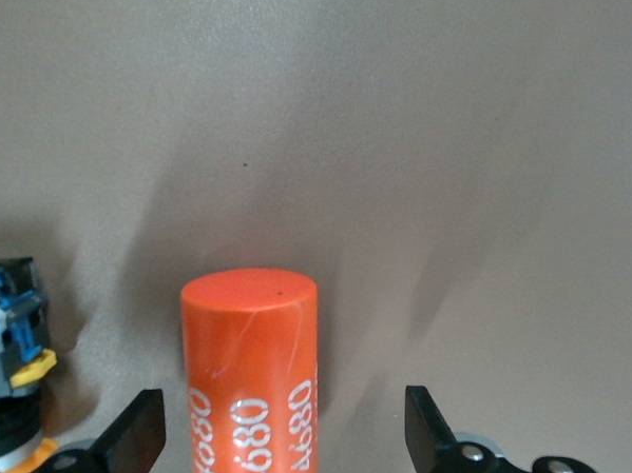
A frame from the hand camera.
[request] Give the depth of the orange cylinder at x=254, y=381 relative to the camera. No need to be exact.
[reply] 12cm
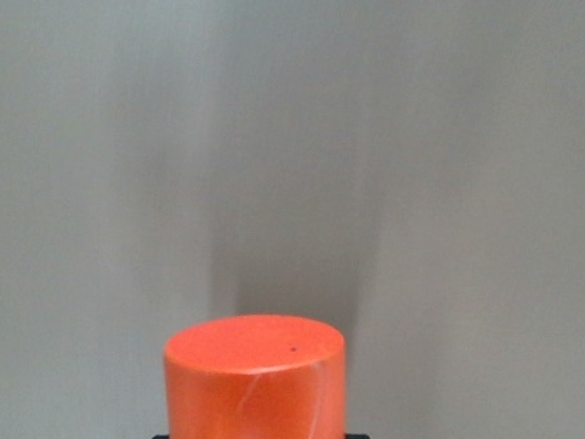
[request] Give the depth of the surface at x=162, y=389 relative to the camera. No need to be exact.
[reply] 21cm
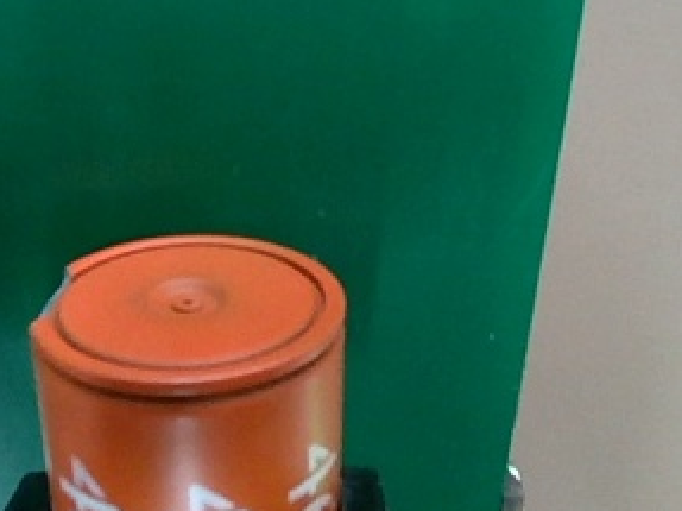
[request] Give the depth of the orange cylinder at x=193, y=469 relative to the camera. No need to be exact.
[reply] 12cm
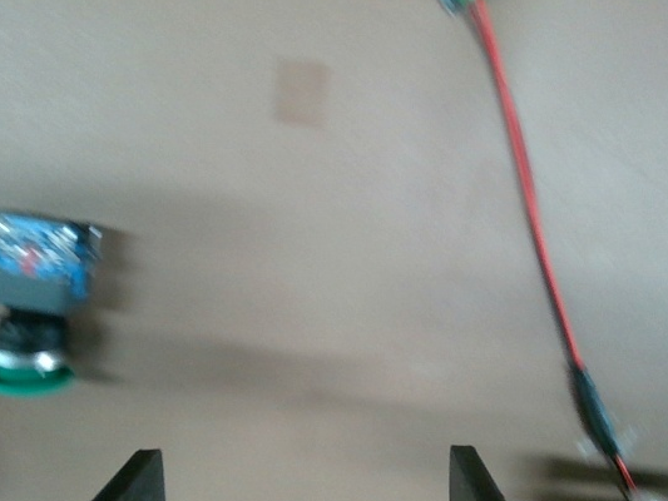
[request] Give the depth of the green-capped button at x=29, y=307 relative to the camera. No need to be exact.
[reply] 21cm
